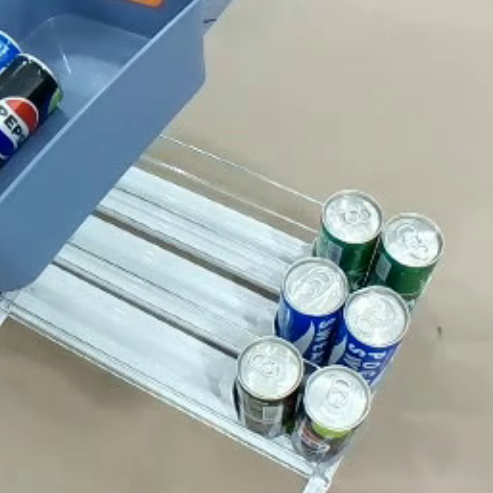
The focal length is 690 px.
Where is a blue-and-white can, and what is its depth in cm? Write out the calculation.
Location: (375, 325)
Opposite edges: (344, 317), (398, 347)
Apparent size = √((398 − 344)² + (347 − 317)²) = 62 px
Real size ≈ 4.7 cm
Depth = focal length × real size / apparent size = 690 × 4.7 / 62 = 52.3 cm
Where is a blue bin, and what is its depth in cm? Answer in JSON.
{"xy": [102, 14], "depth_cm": 56.0}
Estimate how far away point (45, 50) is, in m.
0.569
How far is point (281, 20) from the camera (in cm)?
83.9
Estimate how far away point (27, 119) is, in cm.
49.6
